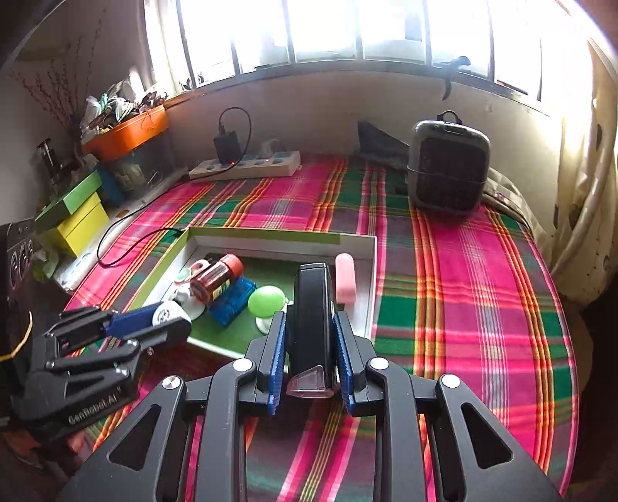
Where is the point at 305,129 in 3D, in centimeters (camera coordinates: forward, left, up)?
(47.0, 0.6, 28.6)

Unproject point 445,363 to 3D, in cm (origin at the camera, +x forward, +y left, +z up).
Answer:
(16.7, -12.0, -9.0)

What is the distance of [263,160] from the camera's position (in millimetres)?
453

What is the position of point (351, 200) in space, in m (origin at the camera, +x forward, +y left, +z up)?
(0.356, -0.067, 0.091)

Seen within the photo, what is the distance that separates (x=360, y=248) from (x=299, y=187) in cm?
20.4

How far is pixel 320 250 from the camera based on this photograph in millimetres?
262

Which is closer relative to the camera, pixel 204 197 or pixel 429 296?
pixel 429 296

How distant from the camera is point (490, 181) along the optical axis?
32.3 cm

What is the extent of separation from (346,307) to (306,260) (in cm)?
7.5

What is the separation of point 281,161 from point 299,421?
425 millimetres

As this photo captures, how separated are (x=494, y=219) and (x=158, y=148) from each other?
80.0 cm

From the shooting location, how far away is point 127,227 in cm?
40.3

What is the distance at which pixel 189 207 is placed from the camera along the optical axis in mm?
408

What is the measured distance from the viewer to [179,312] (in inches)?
5.88

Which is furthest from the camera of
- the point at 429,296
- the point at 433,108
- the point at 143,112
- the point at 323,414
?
the point at 143,112

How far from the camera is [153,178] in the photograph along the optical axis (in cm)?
53.5

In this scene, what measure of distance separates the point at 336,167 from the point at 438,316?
0.353 metres

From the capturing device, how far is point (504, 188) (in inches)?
12.26

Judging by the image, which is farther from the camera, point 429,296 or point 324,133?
point 324,133

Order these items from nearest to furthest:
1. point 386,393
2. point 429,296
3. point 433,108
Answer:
point 386,393, point 429,296, point 433,108

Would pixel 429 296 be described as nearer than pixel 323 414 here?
No

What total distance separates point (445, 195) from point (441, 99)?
0.239 m

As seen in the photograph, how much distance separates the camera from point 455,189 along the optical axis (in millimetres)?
272
